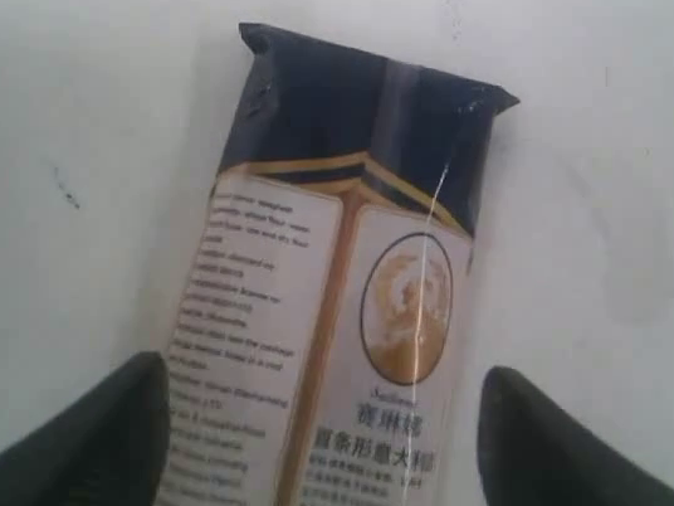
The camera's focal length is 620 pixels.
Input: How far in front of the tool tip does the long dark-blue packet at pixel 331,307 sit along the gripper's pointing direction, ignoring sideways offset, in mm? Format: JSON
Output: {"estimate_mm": 68}
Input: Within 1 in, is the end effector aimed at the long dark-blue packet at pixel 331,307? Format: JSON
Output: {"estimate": true}
